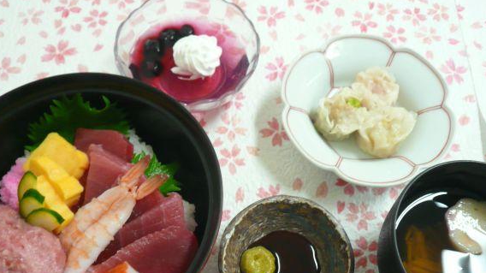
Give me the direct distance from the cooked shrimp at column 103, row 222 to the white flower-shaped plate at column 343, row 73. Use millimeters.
199
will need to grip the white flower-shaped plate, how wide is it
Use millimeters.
121
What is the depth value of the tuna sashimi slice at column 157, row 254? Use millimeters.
316
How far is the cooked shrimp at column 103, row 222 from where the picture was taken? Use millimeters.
317
